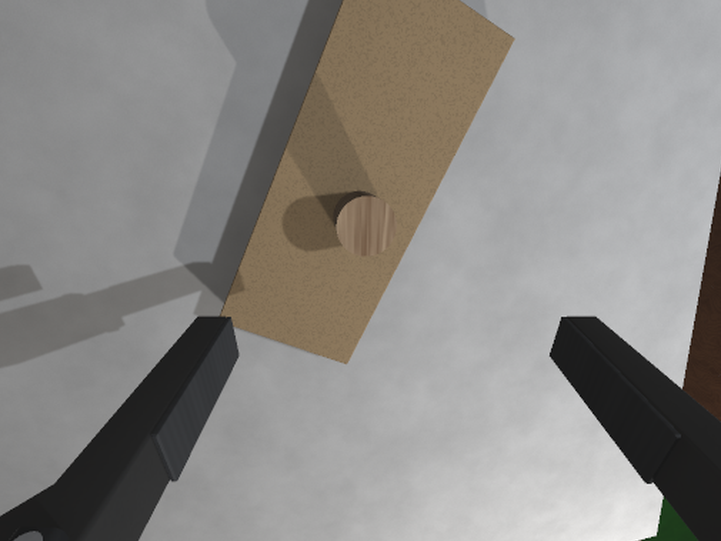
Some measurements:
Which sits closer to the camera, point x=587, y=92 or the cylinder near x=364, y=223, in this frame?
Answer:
cylinder near x=364, y=223
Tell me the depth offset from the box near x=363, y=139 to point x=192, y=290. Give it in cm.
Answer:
4.4
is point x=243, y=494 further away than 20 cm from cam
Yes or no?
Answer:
yes
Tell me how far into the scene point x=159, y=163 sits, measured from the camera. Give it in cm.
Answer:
22.3
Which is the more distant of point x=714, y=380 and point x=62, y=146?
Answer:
point x=714, y=380
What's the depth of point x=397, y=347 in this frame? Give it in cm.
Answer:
29.2
